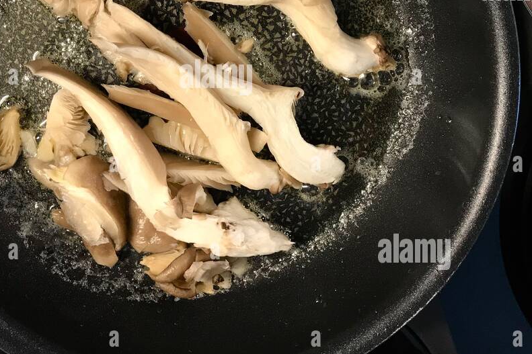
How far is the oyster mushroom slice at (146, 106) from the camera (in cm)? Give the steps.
Endpoints: (103, 86), (192, 117)
Real size ~ 4.6 cm
Size in the image = sqrt((192 - 103)**2 + (117 - 86)**2) = 94 px
Focal length ~ 770 px
Distance = focal length * real size / size in the image = 770 * 4.6 / 94 = 37.7 cm
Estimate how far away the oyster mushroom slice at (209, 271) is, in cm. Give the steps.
Endpoints: (184, 273), (229, 268)
Real size ~ 2.3 cm
Size in the image = sqrt((229 - 184)**2 + (273 - 268)**2) = 45 px
Distance = focal length * real size / size in the image = 770 * 2.3 / 45 = 39.4 cm
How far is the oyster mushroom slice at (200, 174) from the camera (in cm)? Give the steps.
Endpoints: (165, 167), (236, 183)
Real size ~ 3.7 cm
Size in the image = sqrt((236 - 165)**2 + (183 - 167)**2) = 73 px
Distance = focal length * real size / size in the image = 770 * 3.7 / 73 = 39.0 cm
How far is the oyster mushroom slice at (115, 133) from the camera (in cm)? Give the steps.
Endpoints: (46, 59), (171, 217)
Real size ~ 9.9 cm
Size in the image = sqrt((171 - 46)**2 + (217 - 59)**2) = 201 px
Distance = focal length * real size / size in the image = 770 * 9.9 / 201 = 37.9 cm
